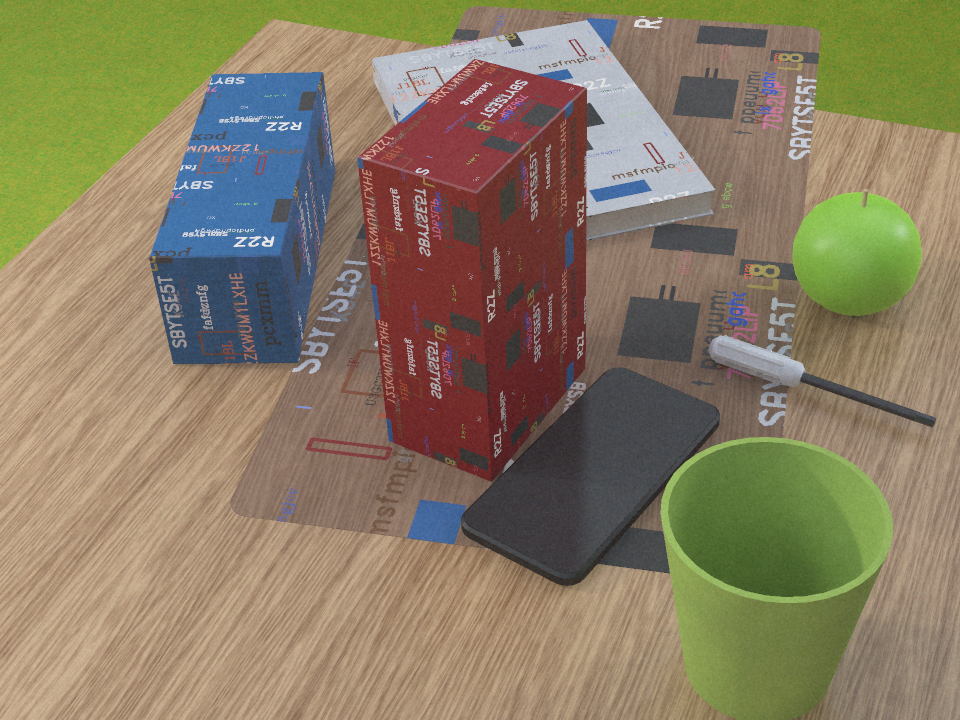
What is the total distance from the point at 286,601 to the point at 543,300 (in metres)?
0.190

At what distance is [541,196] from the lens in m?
0.694

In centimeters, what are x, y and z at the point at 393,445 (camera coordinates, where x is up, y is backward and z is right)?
(-4.4, -77.2, -4.5)

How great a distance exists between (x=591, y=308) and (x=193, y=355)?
22.5cm

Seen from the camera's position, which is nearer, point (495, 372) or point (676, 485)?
point (676, 485)

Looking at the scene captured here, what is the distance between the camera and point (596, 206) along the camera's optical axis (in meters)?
0.899

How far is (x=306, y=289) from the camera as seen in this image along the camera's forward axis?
0.856 metres

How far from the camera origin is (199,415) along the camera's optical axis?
2.613 ft

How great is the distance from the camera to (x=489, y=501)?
72.7 centimetres

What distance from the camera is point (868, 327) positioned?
829 millimetres

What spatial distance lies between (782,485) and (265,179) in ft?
1.156

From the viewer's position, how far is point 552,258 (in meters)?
0.727

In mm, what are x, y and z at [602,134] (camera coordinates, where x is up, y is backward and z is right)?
(145, -961, 79)

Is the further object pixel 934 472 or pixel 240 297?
pixel 240 297

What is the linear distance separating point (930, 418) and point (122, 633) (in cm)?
41.0

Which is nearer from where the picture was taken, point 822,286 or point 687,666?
point 687,666

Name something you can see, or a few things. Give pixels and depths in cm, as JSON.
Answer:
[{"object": "box", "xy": [479, 262], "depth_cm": 66.0}, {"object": "screwdriver", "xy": [796, 375], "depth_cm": 78.4}]

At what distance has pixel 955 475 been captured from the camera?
73.9 cm
